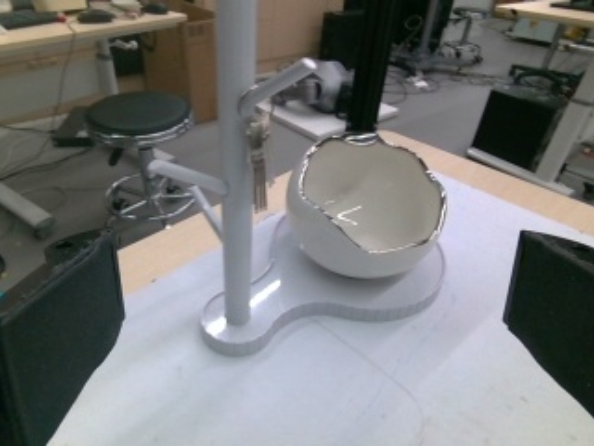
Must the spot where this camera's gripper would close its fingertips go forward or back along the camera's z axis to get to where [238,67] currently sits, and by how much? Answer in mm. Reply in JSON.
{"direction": "forward", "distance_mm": 87}

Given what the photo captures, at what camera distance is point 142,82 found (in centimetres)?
245.4

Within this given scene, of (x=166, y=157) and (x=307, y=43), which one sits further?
(x=307, y=43)

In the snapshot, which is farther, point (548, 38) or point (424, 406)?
point (548, 38)

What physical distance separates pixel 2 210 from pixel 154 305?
4.920 feet

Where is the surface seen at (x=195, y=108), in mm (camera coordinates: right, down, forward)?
(-556, -625, 2172)

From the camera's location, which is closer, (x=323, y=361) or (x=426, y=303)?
(x=323, y=361)

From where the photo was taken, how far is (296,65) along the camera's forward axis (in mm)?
176

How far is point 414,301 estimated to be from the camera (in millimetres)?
348

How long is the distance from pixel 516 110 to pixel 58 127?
2.286 m

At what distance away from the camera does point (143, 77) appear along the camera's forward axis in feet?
7.966

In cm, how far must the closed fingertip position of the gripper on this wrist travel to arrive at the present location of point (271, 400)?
20.2

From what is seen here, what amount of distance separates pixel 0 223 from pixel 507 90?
2.242 metres

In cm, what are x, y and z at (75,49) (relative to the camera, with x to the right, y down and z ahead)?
(-90.5, -70.8, 158.0)

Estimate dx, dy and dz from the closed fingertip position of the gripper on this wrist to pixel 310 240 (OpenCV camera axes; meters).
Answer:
(0.008, 0.007, 0.214)

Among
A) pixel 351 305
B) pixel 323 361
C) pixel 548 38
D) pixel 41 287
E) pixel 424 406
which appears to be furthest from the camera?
pixel 548 38

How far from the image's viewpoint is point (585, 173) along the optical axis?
1.855 m

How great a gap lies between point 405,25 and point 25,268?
331.5 centimetres

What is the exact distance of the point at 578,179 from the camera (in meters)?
1.924

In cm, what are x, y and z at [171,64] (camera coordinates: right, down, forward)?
(-67.6, -85.5, 212.5)

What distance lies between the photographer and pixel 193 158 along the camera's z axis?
1.904 meters

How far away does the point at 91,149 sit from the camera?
1903 millimetres

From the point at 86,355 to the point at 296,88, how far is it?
2373 millimetres

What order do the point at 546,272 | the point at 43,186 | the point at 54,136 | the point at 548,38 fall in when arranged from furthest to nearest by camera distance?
the point at 548,38
the point at 54,136
the point at 43,186
the point at 546,272

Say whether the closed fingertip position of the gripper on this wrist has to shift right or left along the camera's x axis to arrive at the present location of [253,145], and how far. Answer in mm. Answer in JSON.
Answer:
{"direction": "left", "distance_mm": 26}

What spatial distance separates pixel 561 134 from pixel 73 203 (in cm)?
204.3

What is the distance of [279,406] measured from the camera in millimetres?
276
